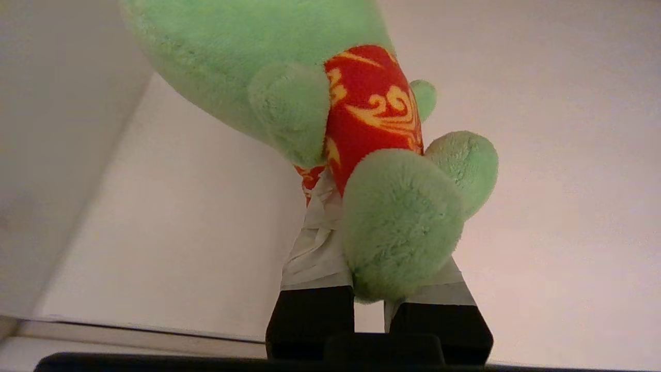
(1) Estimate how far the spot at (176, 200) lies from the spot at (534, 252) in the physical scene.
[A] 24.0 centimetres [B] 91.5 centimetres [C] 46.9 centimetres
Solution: [A] 24.0 centimetres
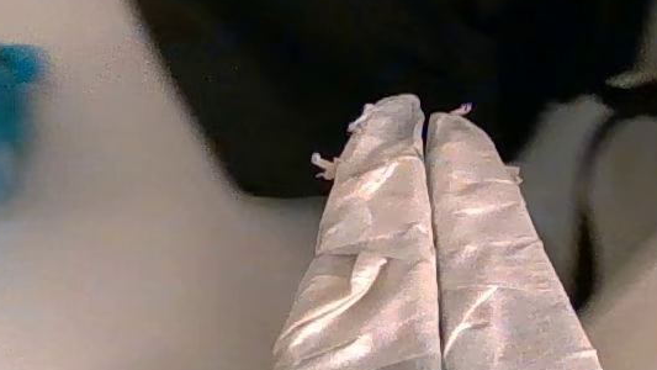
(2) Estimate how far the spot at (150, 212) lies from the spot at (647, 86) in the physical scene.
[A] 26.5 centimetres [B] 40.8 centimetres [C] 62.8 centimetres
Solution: [A] 26.5 centimetres
